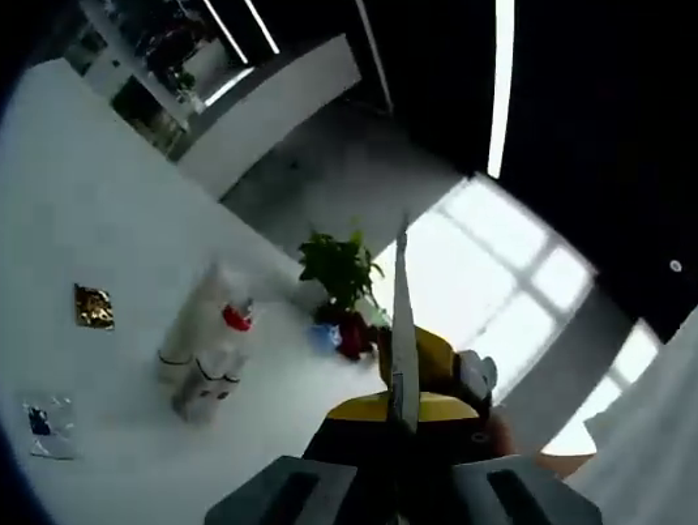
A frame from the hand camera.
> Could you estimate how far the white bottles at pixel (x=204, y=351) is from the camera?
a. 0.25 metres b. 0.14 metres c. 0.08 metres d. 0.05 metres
a
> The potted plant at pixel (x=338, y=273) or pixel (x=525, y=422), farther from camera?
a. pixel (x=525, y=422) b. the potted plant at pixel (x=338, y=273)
a
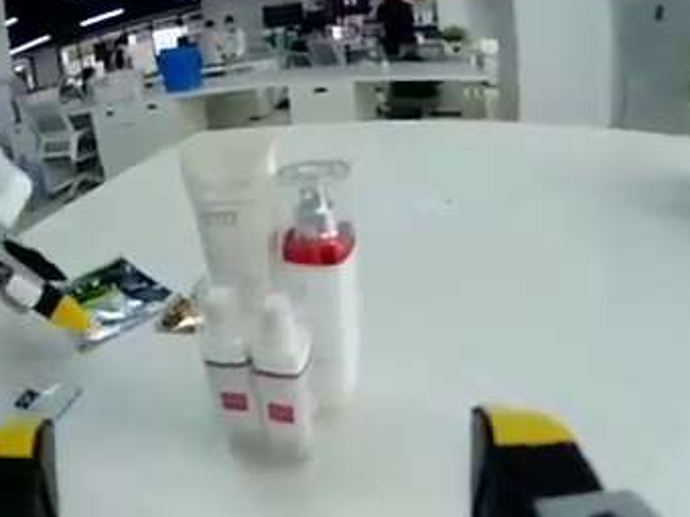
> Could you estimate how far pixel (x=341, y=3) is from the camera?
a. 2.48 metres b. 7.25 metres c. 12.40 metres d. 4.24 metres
d
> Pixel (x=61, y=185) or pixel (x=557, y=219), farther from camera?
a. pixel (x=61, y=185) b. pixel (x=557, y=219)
a
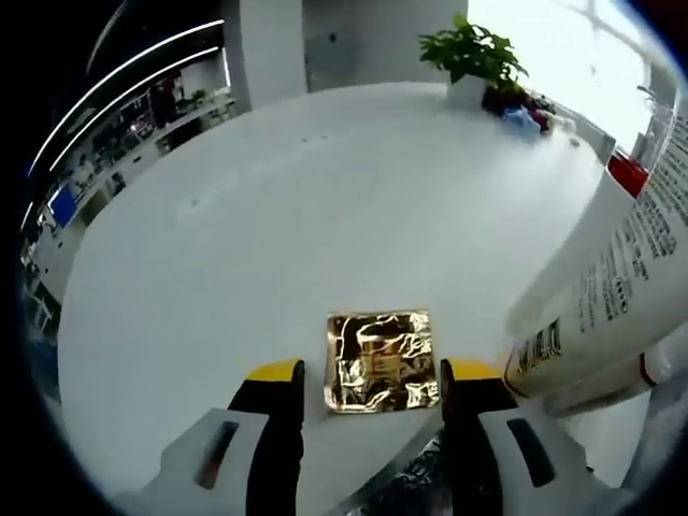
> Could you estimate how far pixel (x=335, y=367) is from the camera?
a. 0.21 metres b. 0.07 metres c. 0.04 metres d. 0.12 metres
d
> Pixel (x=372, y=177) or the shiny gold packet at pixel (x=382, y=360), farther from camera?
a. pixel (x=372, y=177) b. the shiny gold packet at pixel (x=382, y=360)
a
